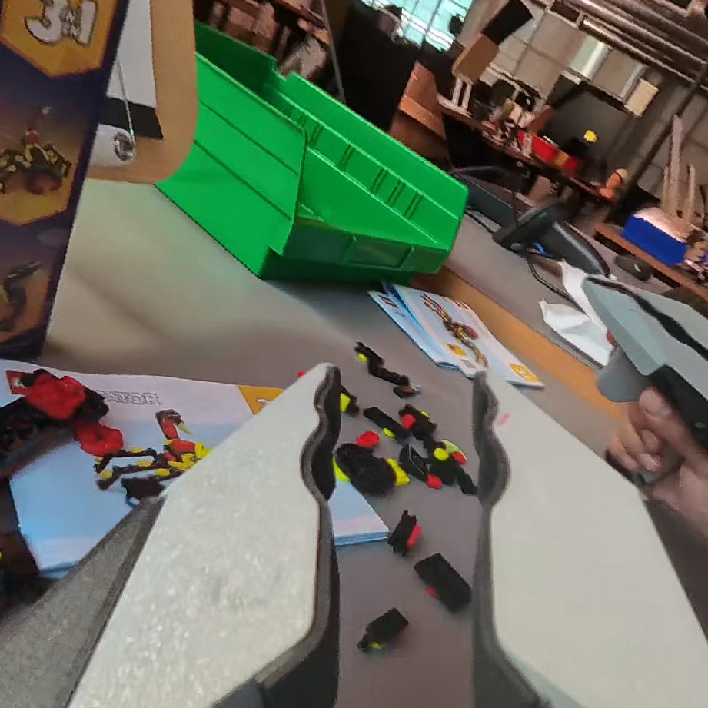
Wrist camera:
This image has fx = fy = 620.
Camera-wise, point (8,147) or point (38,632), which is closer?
point (38,632)

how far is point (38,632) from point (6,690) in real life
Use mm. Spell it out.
eight millimetres

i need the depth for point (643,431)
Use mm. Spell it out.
three hundred sixty-seven millimetres

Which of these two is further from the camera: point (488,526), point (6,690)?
point (488,526)

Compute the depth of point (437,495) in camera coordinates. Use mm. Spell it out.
three hundred seven millimetres

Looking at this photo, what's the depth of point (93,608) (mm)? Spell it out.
seventy-six millimetres

